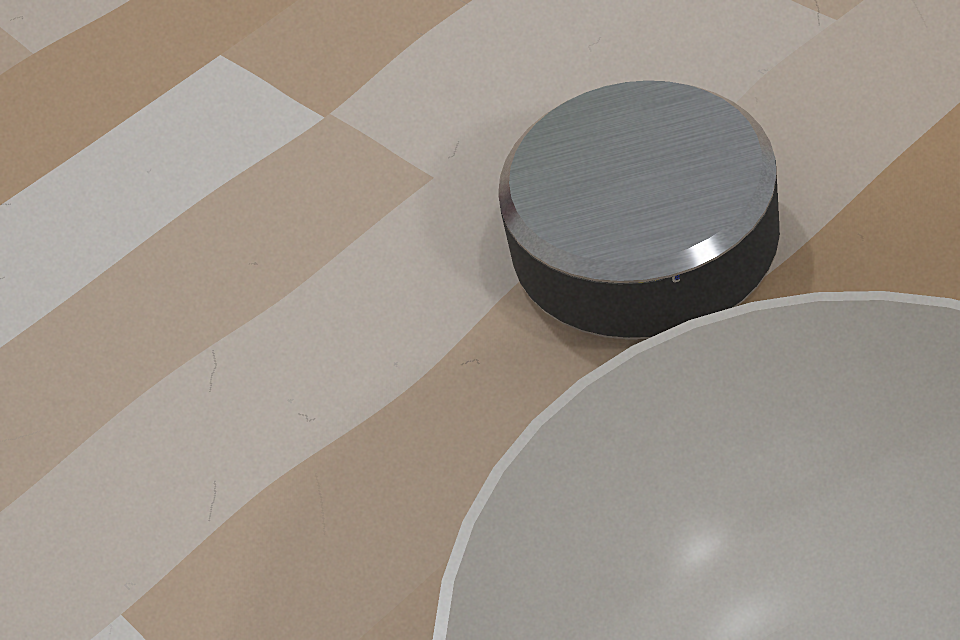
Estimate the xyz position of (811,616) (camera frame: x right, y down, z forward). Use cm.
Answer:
(8.7, 7.7, 44.6)

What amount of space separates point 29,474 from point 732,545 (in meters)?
0.220

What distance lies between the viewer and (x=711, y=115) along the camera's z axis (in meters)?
0.527

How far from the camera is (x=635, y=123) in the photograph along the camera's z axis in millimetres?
531

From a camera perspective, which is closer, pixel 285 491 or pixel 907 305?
pixel 907 305

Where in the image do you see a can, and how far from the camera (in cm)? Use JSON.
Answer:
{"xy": [640, 208], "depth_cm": 50.7}

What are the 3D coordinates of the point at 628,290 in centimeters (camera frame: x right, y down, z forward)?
(4.3, -0.9, 49.8)

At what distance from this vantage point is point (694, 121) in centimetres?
52.7

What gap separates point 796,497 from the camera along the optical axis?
0.454m

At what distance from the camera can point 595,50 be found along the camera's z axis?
1.999 ft

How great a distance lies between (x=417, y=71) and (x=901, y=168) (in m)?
0.178

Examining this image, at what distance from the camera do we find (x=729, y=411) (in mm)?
449

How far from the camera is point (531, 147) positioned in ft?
1.745

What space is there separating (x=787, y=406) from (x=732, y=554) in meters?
0.042

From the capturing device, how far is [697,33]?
60.6 centimetres

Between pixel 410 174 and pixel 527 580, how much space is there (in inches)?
7.84

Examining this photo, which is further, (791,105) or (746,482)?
(791,105)

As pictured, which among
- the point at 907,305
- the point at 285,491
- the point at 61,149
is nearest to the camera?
the point at 907,305
